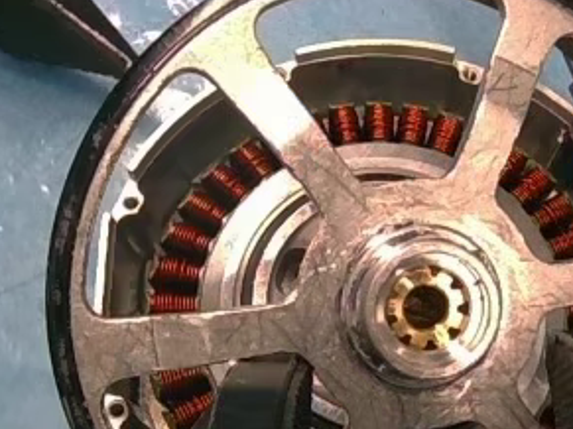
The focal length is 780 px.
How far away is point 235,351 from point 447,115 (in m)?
0.049

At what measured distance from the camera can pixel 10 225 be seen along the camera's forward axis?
0.171 metres

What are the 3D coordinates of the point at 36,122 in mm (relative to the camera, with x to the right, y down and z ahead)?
(-56, -20, 180)

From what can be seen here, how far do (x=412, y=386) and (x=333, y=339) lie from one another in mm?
11

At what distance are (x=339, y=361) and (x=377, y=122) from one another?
0.127 feet

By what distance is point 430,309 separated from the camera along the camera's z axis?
0.092 m

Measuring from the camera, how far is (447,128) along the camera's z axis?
114 mm

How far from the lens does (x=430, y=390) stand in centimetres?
9.3

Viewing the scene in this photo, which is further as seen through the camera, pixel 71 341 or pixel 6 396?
pixel 6 396

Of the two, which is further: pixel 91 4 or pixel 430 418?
pixel 91 4

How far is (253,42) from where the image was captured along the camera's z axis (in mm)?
96

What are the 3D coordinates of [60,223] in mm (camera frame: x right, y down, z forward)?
(-28, 1, 100)

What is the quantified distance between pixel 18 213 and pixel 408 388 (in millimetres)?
109

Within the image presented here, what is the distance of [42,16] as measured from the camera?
0.162 m

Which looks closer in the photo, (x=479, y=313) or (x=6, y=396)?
(x=479, y=313)

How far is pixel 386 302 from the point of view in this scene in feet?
0.302

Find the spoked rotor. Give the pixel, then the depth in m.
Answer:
[392,306], 0.092 m

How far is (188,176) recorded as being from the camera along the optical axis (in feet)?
0.378
